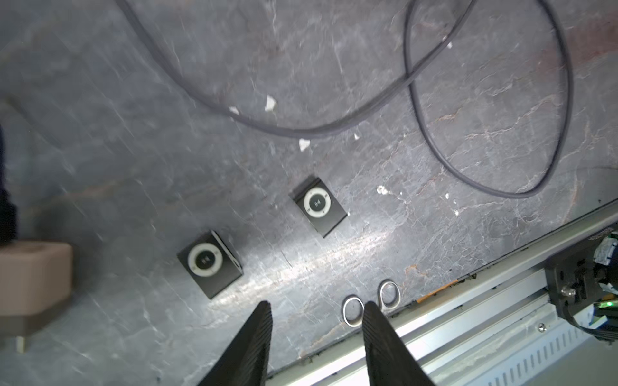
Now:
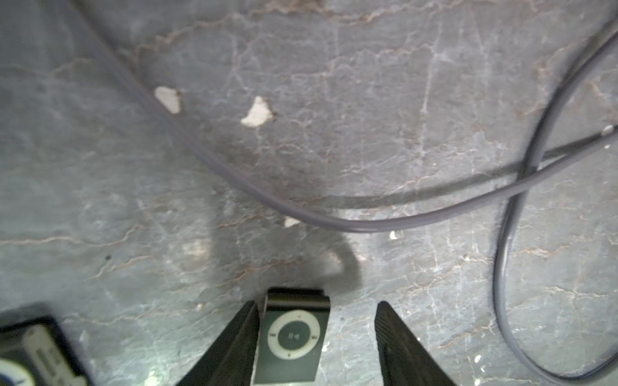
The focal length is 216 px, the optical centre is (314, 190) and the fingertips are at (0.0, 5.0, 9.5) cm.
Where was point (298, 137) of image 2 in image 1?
[290, 106]
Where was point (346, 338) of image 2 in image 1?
[358, 204]
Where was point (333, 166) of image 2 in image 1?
[311, 113]
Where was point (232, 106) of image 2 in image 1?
[259, 104]
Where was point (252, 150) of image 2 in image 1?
[273, 120]
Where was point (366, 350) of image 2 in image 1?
[373, 208]
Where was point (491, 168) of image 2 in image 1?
[390, 83]
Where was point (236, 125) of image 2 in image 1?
[263, 112]
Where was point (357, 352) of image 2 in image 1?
[368, 211]
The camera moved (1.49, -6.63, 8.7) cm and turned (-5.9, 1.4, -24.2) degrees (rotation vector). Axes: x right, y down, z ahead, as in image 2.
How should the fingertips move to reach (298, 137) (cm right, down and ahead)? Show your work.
In image 1: (290, 106)
Lens distortion: small, but non-square pixels can throw off triangulation
Estimated depth ≈ 8.3 cm
Right of the camera = (x - centre x) × depth / focal length = (298 - 314) × 8.3 / 216 = -0.6 cm
Down from the camera = (y - centre y) × depth / focal length = (137 - 190) × 8.3 / 216 = -2.0 cm
From the fingertips = (right, down, depth) - fingertips = (-0.6, -2.0, 8.3) - (0.0, 5.0, 9.5) = (-0.6, -7.0, -1.2) cm
Between the fingers? no
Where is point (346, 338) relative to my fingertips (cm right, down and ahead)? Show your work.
In image 1: (358, 204)
Lens distortion: small
With the camera's turn undone = (358, 204) rotated by (5.9, -1.4, 24.2) degrees = (348, 198)
Parallax in y = 198 - 338 = -140 px
Pixels from centre = 198 - 190 = 8 px
Depth = (focal length × move down - pixels from centre × move ahead) / parallax = (216 × (-6.63) - 8 × 8.7) / (-140) = (-1432.08 - 69.6) / (-140) = -1501.68 / (-140) = 10.7 cm
Right of the camera ≈ 1.6 cm
Down from the camera ≈ 6.9 cm
From the fingertips = (right, down, depth) - fingertips = (1.6, 6.9, 10.7) - (0.0, 5.0, 9.5) = (1.6, 1.9, 1.2) cm
Between the fingers? no
